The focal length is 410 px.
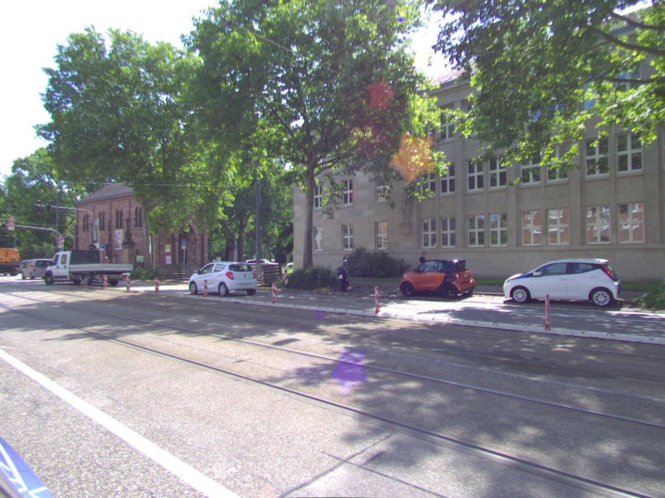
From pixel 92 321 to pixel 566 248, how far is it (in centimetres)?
2216

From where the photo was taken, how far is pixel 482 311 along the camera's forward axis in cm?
1168

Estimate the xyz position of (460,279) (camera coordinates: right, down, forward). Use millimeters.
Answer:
(4916, 1159, 15914)

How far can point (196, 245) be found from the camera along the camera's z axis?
5409 cm

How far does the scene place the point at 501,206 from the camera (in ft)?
82.2

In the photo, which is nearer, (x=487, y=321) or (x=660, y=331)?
(x=660, y=331)

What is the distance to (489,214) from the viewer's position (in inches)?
1007

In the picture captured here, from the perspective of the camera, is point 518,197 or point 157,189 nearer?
point 518,197

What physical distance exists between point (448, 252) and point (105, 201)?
49035 millimetres

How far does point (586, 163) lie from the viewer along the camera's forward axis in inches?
876

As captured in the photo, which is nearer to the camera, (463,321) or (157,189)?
(463,321)

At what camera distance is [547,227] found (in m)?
23.3

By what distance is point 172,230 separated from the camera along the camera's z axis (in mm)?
43247

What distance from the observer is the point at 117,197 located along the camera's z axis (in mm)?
54440

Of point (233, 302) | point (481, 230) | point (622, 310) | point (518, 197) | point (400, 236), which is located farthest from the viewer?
point (400, 236)

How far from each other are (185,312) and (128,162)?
2720cm

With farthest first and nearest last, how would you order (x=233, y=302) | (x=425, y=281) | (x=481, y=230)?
(x=481, y=230), (x=425, y=281), (x=233, y=302)

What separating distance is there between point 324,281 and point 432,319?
1196 centimetres

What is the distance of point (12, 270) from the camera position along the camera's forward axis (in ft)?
152

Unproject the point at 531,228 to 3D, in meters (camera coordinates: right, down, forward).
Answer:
(11.56, -1.18, 24.00)

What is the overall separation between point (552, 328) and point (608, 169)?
17746mm

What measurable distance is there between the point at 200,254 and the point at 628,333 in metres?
54.3

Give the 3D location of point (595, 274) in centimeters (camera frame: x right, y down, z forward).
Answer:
(811, 75, 1276)
